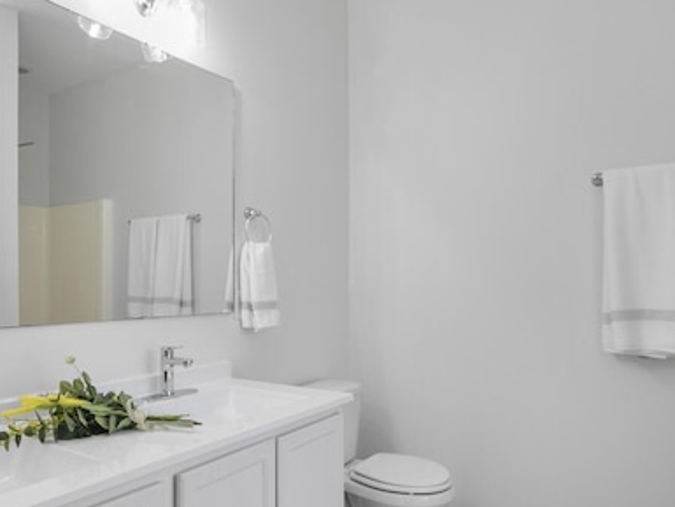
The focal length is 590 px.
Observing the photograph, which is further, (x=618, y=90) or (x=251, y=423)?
(x=618, y=90)

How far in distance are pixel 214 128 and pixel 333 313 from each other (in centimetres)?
113

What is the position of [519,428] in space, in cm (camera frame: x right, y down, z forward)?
(77, 74, 260)

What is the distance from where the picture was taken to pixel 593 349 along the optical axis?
96.7 inches

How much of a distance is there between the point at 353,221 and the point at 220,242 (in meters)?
0.99

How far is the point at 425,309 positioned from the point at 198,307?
46.0 inches

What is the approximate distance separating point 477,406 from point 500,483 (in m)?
0.33

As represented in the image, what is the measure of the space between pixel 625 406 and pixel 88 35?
2335 millimetres

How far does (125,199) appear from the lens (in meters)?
1.81

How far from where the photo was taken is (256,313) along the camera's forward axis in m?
2.23

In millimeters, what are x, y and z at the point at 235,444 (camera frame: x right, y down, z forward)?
(-252, 469, 1438)

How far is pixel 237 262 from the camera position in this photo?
2.27 metres

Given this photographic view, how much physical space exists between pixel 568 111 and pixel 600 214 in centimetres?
45

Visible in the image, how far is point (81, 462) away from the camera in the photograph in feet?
3.99

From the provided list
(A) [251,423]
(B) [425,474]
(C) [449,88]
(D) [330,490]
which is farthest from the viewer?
(C) [449,88]

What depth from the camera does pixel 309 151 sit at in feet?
8.90

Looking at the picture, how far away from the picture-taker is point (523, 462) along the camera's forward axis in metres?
2.59

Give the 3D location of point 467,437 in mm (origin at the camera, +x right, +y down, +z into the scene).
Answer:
(572, 823, 2713)

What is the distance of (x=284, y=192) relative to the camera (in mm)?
2545

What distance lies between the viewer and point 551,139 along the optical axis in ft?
8.35

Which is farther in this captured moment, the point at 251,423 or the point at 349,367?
the point at 349,367

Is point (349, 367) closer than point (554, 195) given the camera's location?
No

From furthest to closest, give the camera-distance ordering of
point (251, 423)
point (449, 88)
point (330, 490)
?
point (449, 88) > point (330, 490) > point (251, 423)
